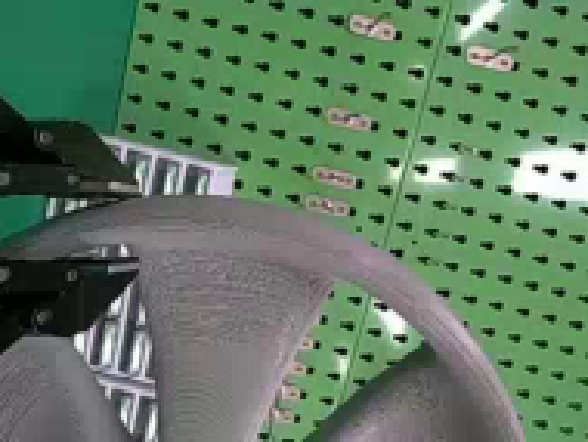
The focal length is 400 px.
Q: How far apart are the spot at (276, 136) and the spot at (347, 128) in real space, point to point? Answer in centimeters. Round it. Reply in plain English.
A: Straight line: 12 centimeters.
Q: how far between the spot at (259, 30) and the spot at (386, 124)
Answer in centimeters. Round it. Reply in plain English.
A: Estimated: 25 centimeters.
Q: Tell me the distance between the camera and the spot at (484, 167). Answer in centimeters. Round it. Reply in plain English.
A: I'd estimate 64 centimeters.
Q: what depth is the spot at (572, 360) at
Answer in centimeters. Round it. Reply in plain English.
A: Looks like 68 centimeters.
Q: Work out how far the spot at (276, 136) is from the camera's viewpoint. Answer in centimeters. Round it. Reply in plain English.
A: Depth: 65 centimeters.
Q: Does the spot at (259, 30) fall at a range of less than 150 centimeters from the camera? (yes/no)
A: Yes.
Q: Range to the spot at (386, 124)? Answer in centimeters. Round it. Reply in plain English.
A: Looks like 64 centimeters.
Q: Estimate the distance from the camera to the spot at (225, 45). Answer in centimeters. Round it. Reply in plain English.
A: Roughly 64 centimeters.
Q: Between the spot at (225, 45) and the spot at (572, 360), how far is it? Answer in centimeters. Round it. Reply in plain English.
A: It comes to 79 centimeters.
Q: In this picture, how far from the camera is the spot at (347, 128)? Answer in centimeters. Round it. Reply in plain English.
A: I'd estimate 64 centimeters.
